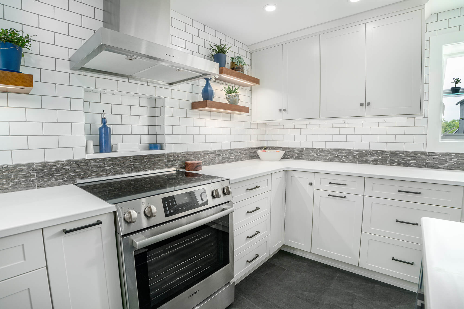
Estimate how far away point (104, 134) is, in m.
1.866
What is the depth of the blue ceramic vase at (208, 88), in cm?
244.7
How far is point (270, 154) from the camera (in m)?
3.102
